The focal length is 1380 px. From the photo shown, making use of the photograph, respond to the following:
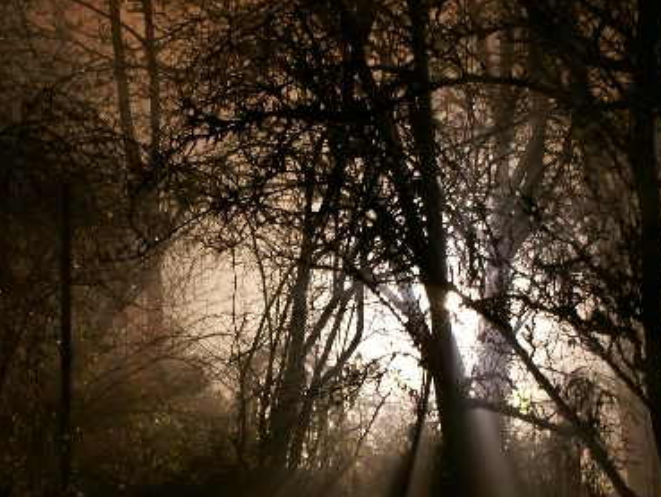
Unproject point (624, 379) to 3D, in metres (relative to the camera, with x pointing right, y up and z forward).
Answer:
(1.48, -0.66, 7.21)

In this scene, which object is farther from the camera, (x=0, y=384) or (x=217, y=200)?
(x=0, y=384)

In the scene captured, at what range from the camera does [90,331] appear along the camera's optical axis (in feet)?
48.5

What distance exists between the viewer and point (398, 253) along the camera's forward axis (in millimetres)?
6858

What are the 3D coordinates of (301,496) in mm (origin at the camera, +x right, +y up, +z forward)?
(-310, -2659, 14882)

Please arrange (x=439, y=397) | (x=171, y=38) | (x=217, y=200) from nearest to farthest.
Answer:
(x=217, y=200) → (x=439, y=397) → (x=171, y=38)

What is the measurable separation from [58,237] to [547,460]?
5578 mm

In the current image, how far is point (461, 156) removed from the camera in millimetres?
11192

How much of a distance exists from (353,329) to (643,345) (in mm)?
10015

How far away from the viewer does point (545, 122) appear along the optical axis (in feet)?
45.0

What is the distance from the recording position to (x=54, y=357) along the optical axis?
14.4 m

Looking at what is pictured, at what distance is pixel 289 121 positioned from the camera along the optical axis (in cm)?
657

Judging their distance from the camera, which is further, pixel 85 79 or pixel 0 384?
pixel 85 79

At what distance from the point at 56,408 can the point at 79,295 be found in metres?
1.19

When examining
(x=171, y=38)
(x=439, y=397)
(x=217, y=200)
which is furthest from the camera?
(x=171, y=38)

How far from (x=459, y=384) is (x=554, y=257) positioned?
190cm

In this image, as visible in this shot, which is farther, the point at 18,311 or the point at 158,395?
the point at 158,395

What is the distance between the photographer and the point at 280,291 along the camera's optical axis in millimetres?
15392

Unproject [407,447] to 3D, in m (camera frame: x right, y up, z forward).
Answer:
(0.89, -2.34, 16.41)

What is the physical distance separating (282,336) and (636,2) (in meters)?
9.51

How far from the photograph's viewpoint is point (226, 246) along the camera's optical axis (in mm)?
8165

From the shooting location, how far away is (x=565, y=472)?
42.2 ft

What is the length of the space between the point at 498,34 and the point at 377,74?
7.62 feet
